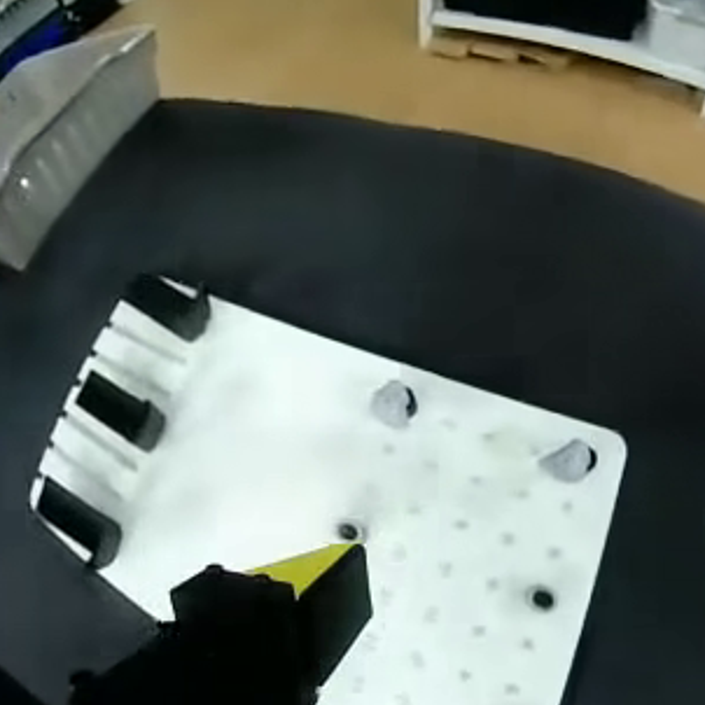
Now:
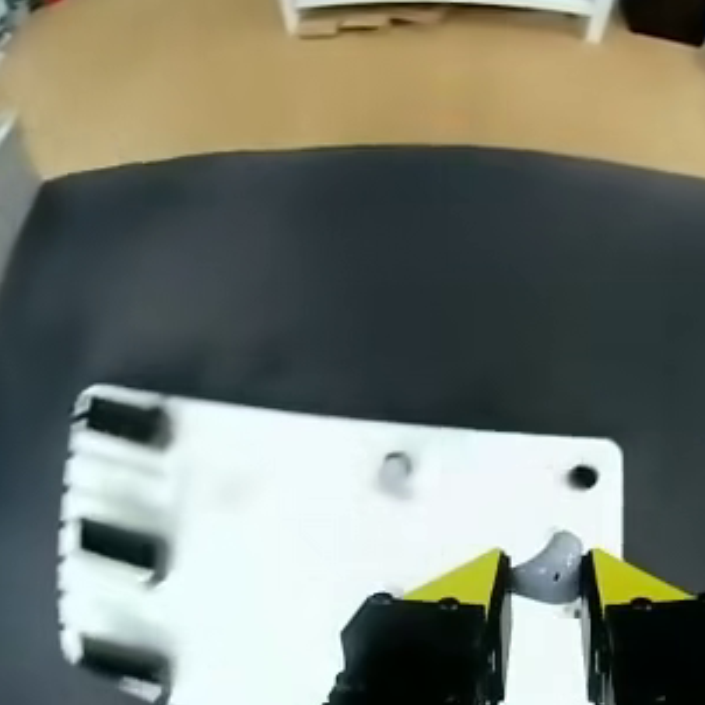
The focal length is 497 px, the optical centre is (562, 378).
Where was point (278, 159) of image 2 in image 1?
[377, 126]
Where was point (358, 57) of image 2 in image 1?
[482, 82]
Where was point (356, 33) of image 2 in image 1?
[483, 61]
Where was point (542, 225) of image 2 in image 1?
[605, 231]
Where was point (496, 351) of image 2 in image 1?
[530, 329]
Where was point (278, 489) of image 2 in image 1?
[285, 397]
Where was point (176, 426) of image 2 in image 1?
[209, 320]
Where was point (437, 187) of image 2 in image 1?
[515, 179]
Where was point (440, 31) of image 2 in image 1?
[563, 77]
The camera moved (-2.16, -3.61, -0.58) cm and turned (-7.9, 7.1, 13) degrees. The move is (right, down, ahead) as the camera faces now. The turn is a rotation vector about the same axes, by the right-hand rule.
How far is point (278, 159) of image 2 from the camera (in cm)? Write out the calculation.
In image 1: (377, 126)
Lens distortion: too large to triangulate
Depth ≈ 25.7 cm
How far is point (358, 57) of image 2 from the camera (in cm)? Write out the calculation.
In image 1: (482, 82)
Lens distortion: too large to triangulate
Depth ≈ 129.8 cm
